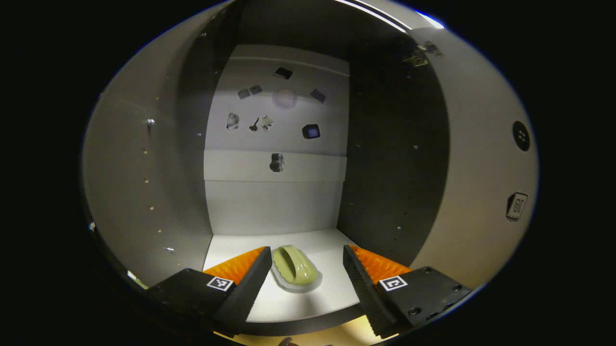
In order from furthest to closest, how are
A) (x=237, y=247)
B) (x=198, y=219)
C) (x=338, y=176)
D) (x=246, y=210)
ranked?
(x=338, y=176), (x=246, y=210), (x=237, y=247), (x=198, y=219)

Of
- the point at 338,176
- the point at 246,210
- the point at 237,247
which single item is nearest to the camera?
the point at 237,247

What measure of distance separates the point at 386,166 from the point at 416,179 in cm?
7.7

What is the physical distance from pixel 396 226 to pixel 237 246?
0.34 meters

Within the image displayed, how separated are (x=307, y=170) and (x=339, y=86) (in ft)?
0.97

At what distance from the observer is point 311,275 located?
8.07 inches

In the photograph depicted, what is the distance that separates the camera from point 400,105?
22.1 cm

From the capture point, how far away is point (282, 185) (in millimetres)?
365

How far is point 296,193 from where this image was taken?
380mm

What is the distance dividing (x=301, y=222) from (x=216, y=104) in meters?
0.41

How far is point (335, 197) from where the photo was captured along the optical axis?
42.0 cm

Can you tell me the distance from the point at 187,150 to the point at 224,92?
0.650ft

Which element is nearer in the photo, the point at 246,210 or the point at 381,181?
the point at 381,181

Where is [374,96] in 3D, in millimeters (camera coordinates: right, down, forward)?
(157, -206, 287)

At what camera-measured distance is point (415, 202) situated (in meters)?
0.20

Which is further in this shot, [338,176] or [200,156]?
[338,176]

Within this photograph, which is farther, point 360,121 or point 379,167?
point 360,121

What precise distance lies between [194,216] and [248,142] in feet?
0.71

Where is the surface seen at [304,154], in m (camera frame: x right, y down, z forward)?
(-0.004, -0.057, 0.368)

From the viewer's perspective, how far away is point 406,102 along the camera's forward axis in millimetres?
205

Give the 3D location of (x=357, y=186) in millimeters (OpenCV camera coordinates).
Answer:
(127, 31, 362)

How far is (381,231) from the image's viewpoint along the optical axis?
0.27 m

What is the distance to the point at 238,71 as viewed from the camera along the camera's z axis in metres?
0.28
